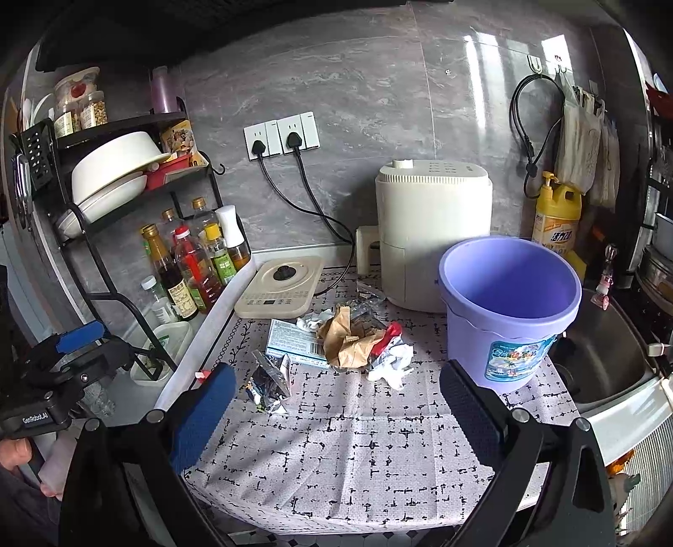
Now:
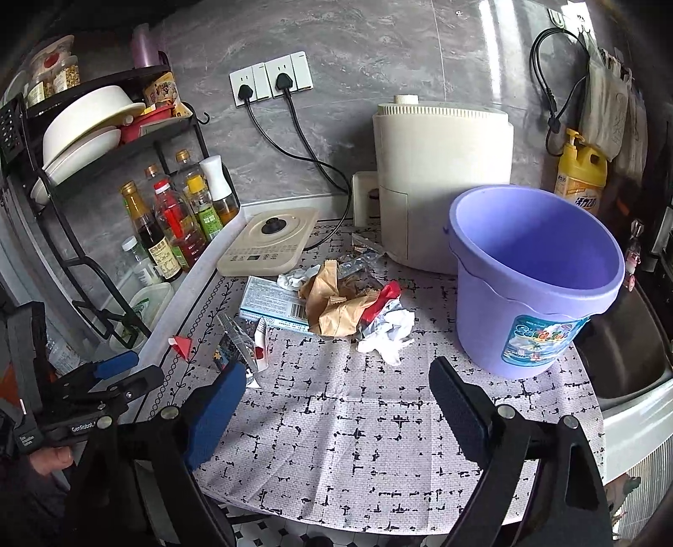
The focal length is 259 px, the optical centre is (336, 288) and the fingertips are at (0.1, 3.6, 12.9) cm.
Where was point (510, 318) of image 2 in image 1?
[487, 345]
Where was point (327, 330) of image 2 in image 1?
[345, 363]
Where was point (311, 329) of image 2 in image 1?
[329, 363]
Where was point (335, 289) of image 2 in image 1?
[348, 330]
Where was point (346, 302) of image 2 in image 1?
[359, 340]
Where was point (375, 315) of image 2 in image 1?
[382, 350]
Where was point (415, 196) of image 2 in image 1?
[411, 250]
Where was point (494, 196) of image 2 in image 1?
[476, 248]
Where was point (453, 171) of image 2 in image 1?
[442, 229]
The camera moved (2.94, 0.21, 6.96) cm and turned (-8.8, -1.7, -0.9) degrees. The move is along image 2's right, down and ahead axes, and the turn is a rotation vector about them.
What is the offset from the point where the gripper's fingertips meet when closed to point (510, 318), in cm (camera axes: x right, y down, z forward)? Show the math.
In image 1: (487, 345)
Lens distortion: too large to triangulate
Depth by eye ≈ 17.8 cm
Right of the camera ≈ 14.4 cm
Down from the camera ≈ 2.5 cm
From the fingertips = (right, down, depth) - fingertips = (14.4, 2.5, 17.8) - (0.1, 3.6, 12.9) = (14.3, -1.1, 4.9) cm
Between the fingers? no
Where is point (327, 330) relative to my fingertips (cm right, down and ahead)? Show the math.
In image 1: (345, 363)
Lens distortion: small
With the camera's turn undone = (345, 363) rotated by (8.8, 1.7, 0.9) degrees = (351, 322)
Shift in x = 351 - 327 = 24 px
Pixels from centre = 351 - 336 = 15 px
Depth = (focal length · move right - pixels from centre · move ahead) / shift = (259 · 2.94 - 15 · 6.96) / 24 = (761.46 - 104.4) / 24 = 657.06 / 24 = 27.4 cm
Right of the camera = (x - centre x) · depth / focal length = (327 - 336) · 27.4 / 259 = -1.0 cm
Down from the camera = (y - centre y) · depth / focal length = (330 - 288) · 27.4 / 259 = 4.4 cm
From the fingertips = (right, down, depth) - fingertips = (-1.0, 4.4, 27.4) - (0.1, 3.6, 12.9) = (-1.1, 0.8, 14.5) cm
Between the fingers? no
